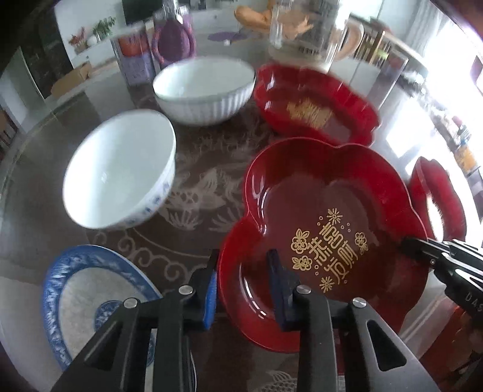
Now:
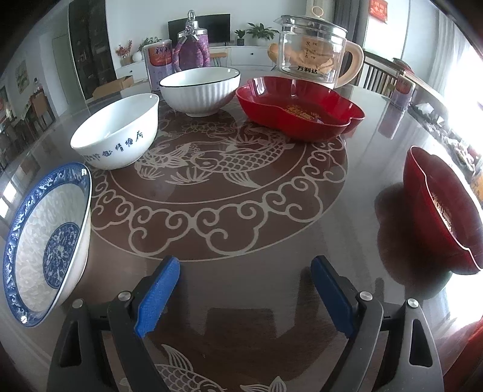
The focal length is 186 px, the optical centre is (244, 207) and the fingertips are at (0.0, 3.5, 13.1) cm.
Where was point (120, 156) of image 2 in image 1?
[146, 215]
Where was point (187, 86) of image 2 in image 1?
[200, 99]
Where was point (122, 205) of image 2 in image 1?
[170, 267]
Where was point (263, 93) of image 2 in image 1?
[273, 86]
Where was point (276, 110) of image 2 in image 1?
[302, 126]
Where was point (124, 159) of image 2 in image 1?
[150, 214]
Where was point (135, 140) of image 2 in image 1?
[162, 193]
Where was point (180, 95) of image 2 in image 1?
[190, 109]
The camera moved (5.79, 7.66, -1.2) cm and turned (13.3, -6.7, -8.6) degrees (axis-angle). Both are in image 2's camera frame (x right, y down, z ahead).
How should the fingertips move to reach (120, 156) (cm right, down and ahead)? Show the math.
Same point in image 1: (146, 215)
Lens distortion: too large to triangulate
Estimated depth ≈ 14.6 cm
Right of the camera ≈ -11.9 cm
Down from the camera ≈ -4.9 cm
From the fingertips = (right, down, depth) - fingertips = (-11.9, -4.9, 14.6) - (0.0, 3.5, 13.1) = (-11.9, -8.4, 1.5) cm
Would closing now pinch that exact spot? no
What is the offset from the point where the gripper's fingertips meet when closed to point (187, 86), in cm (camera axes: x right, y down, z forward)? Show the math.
Same point in image 1: (200, 99)
Lens distortion: too large to triangulate
Estimated depth ≈ 17.2 cm
Right of the camera ≈ -6.4 cm
Down from the camera ≈ -13.8 cm
From the fingertips = (right, down, depth) - fingertips = (-6.4, -13.8, 17.2) - (0.0, 3.5, 13.1) = (-6.4, -17.3, 4.1) cm
Would closing now pinch that exact spot? no
